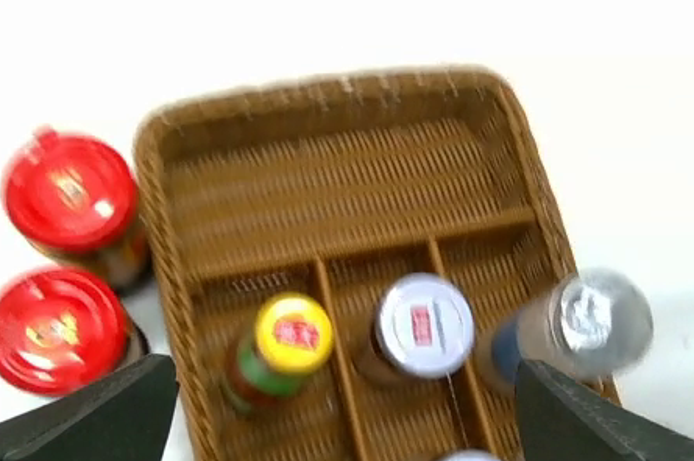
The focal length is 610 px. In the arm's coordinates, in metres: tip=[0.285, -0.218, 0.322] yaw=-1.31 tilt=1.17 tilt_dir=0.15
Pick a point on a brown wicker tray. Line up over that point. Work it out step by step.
Brown wicker tray: pixel (345, 173)
Where the gripper would land: (249, 435)
Error right in the image ~ 0.065 m
Error up in the image ~ 0.208 m
Image right, in the arm's axes = (cos(yaw), sin(yaw)) = (cos(-1.31), sin(-1.31)) = (0.258, -0.966)
Image up, in the arm's axes = (-sin(yaw), cos(yaw)) = (0.966, 0.258)
Move = error right * image right + error up * image up = 0.065 * (0.258, -0.966) + 0.208 * (0.966, 0.258) = (0.218, -0.009) m
Target = tip + move = (0.285, -0.218) + (0.218, -0.009) = (0.503, -0.227) m
Distance to move = sqrt(0.218**2 + (-0.009)**2) = 0.218 m
Already lined up (within 0.02 m)? 0.218 >= 0.02, so no
